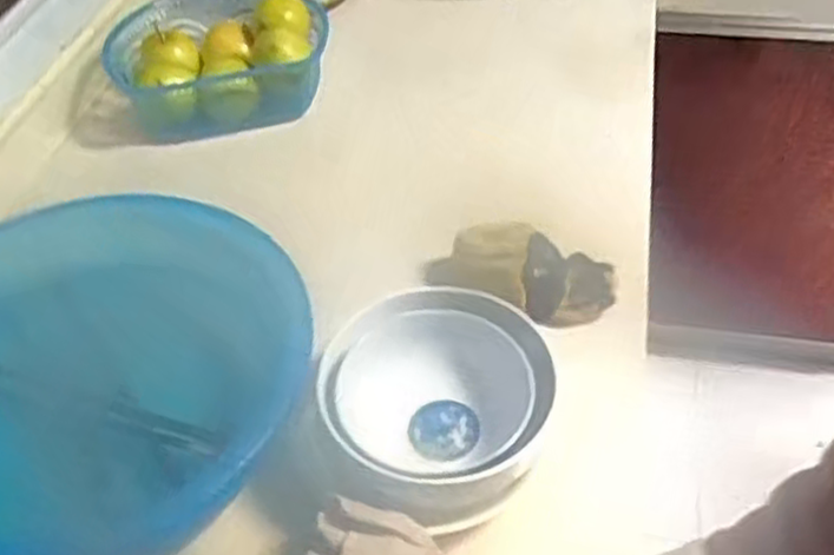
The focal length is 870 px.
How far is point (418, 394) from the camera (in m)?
0.527
